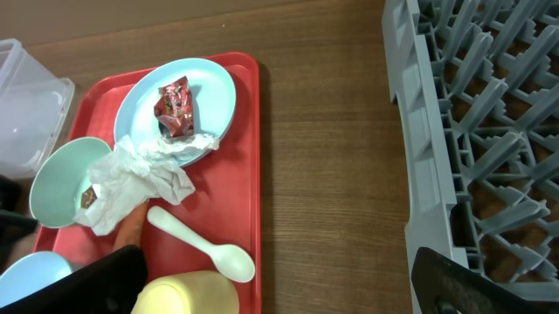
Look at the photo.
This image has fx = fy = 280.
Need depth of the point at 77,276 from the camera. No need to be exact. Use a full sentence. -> By my estimate, the point at 77,276 is 7 centimeters from the camera.
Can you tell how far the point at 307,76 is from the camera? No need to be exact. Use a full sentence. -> From where the picture was taken, the point at 307,76 is about 40 centimeters away.
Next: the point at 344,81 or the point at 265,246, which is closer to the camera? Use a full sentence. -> Comparing how far the point at 344,81 and the point at 265,246 are from the camera, the nearer is the point at 265,246.
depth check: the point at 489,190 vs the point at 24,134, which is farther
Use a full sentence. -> Checking the point at 489,190 against the point at 24,134, the farther from the camera turns out to be the point at 24,134.
